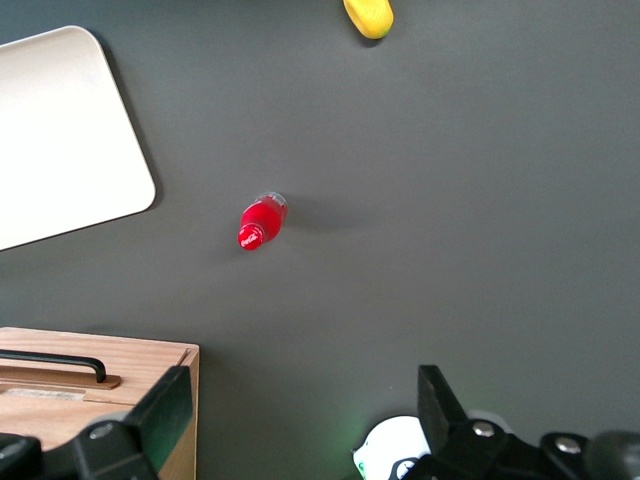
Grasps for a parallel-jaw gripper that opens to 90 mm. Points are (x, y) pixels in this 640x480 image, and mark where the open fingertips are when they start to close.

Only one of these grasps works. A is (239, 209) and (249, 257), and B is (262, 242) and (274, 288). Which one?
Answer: A

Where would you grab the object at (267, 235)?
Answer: [[246, 201], [271, 257]]

